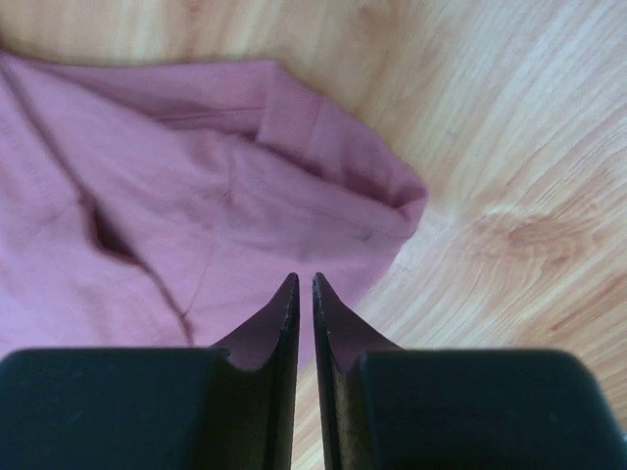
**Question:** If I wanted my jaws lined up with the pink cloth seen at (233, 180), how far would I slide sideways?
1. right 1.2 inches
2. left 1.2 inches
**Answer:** 2. left 1.2 inches

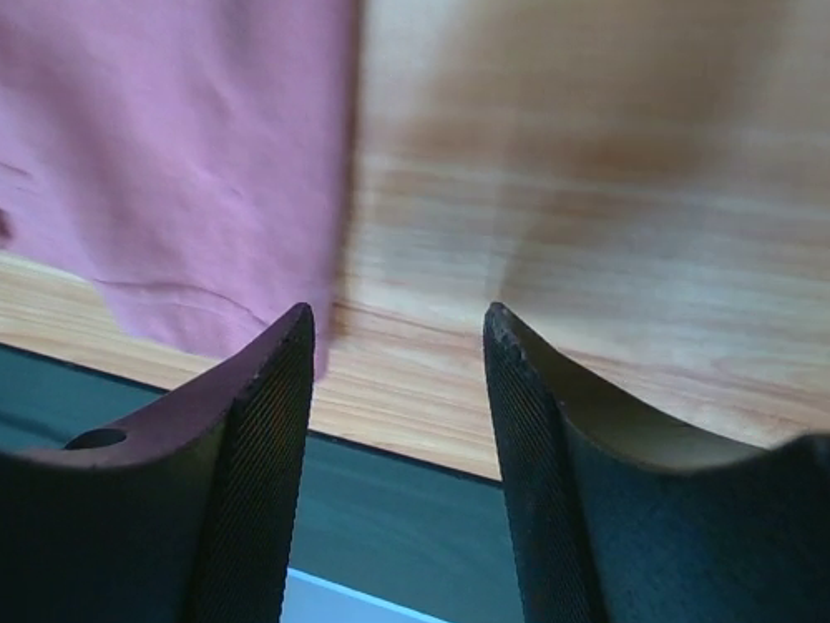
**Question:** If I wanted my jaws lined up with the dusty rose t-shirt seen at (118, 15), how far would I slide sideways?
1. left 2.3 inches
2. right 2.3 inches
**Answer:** 1. left 2.3 inches

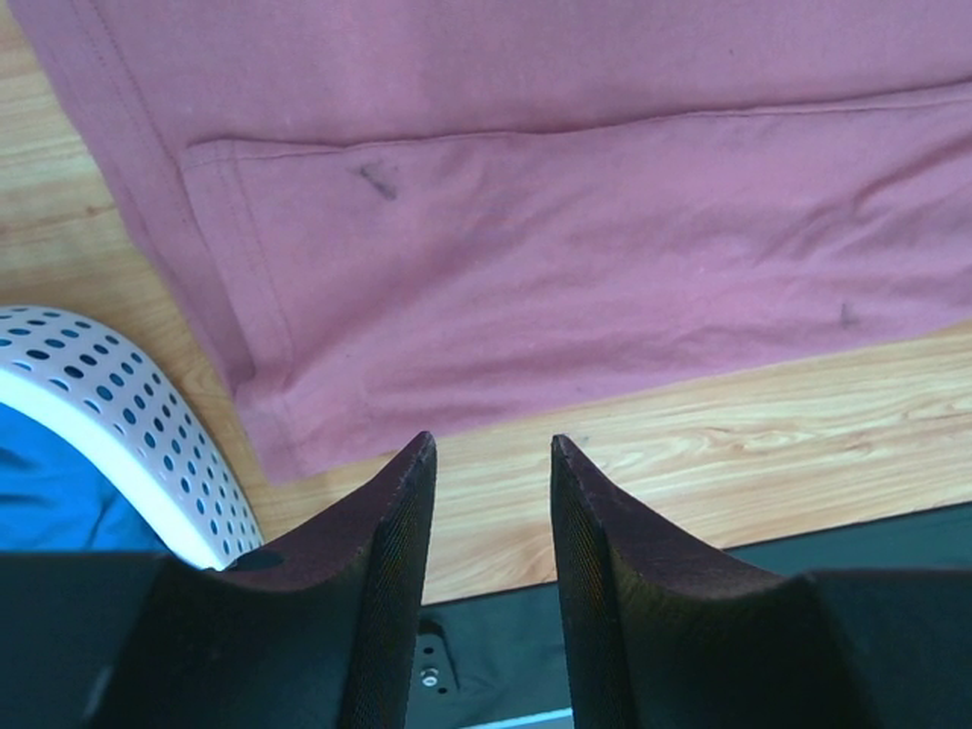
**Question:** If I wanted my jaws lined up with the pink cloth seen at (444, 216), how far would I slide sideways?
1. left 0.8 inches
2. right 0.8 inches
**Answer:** 1. left 0.8 inches

